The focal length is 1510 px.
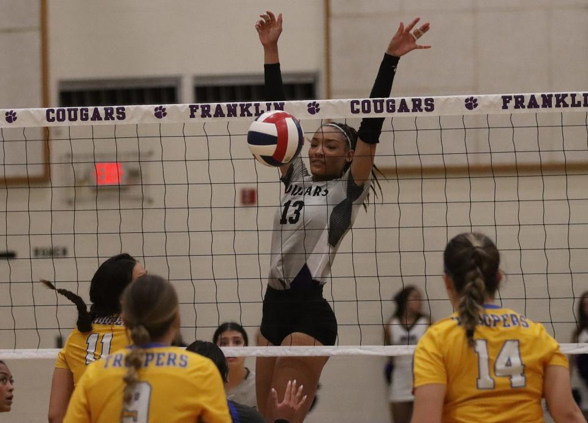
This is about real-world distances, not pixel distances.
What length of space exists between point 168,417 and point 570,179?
11.0m

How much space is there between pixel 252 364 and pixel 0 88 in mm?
4101

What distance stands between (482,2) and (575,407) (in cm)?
1082

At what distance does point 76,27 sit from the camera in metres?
16.1

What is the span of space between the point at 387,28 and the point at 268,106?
6.82 metres

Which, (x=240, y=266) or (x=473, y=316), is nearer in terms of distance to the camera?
(x=473, y=316)

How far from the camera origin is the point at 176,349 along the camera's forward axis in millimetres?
4844

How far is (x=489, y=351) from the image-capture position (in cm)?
481

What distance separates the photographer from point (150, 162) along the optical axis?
15836mm

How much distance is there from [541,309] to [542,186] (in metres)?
1.24

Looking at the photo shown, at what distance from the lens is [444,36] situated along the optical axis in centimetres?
1529

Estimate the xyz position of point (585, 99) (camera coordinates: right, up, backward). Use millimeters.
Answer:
(1662, 638, -8641)

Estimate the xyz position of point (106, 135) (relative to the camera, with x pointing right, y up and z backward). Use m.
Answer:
(-1.95, 0.79, -15.74)

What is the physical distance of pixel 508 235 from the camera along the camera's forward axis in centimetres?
1484

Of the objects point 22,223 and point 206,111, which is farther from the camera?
point 22,223

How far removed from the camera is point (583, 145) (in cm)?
1480

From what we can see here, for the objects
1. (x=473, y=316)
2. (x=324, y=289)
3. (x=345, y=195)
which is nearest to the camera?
(x=473, y=316)

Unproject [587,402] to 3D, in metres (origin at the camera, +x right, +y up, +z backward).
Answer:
(2.50, -1.63, -12.90)

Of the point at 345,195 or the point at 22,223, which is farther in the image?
the point at 22,223

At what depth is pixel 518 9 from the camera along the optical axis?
15.2 meters

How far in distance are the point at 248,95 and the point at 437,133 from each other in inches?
81.5

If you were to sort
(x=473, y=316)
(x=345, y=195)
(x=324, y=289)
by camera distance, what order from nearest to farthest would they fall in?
(x=473, y=316)
(x=345, y=195)
(x=324, y=289)

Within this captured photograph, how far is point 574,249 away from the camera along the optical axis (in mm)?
14703
